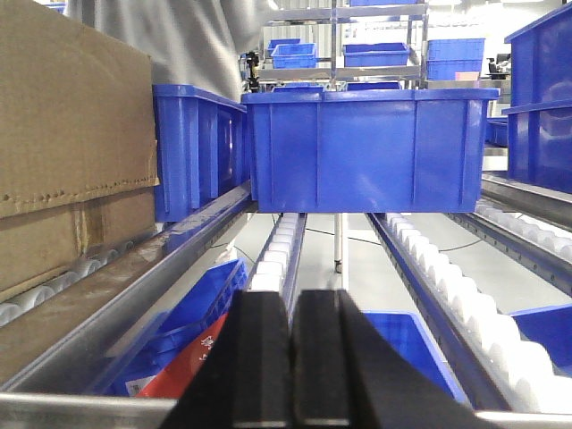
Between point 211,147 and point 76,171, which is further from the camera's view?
point 211,147

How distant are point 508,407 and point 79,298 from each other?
0.829ft

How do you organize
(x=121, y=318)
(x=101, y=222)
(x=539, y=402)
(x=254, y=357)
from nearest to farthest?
(x=254, y=357), (x=539, y=402), (x=121, y=318), (x=101, y=222)

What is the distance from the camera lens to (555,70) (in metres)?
0.754

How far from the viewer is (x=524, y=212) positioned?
713 mm

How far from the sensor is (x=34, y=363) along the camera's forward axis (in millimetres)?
214

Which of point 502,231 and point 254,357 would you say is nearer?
point 254,357

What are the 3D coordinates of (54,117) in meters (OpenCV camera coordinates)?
(-0.172, -0.061, 0.333)

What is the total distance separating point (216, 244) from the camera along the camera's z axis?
511mm

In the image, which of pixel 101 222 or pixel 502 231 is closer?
pixel 101 222

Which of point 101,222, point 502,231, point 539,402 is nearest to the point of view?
point 539,402

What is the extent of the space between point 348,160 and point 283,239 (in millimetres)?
183

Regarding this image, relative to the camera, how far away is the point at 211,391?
0.078m

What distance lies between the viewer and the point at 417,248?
467 mm

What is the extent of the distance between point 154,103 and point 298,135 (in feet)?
0.663

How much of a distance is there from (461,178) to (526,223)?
0.337 feet

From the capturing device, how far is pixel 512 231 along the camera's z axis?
552mm

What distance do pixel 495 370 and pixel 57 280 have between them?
322mm

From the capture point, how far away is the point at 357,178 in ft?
2.070

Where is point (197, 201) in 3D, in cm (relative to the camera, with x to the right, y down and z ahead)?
(-12.0, 0.3, 60.4)

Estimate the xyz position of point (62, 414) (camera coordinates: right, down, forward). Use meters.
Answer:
(-0.084, 0.081, 0.168)

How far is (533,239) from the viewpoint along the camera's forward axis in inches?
20.22

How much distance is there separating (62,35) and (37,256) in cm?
17.3
